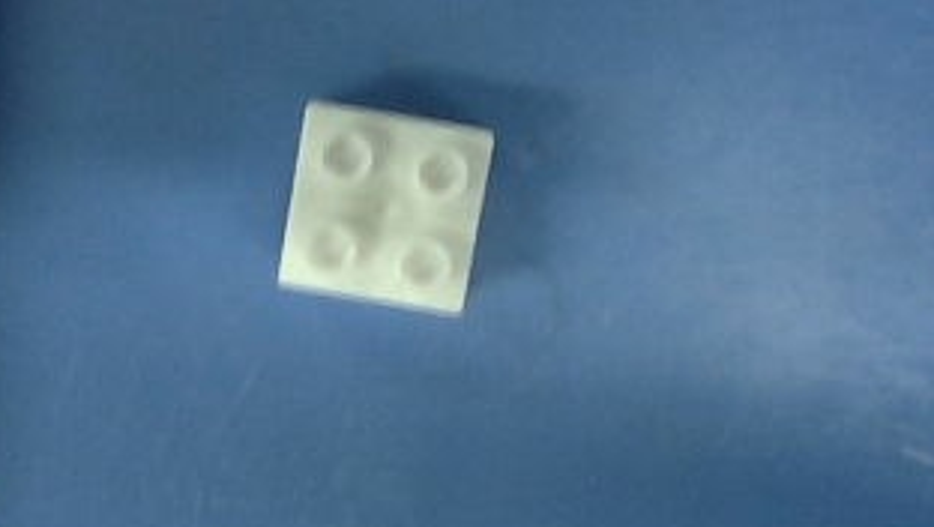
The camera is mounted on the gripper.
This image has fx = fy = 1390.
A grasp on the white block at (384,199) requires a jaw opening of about 0.032 m.
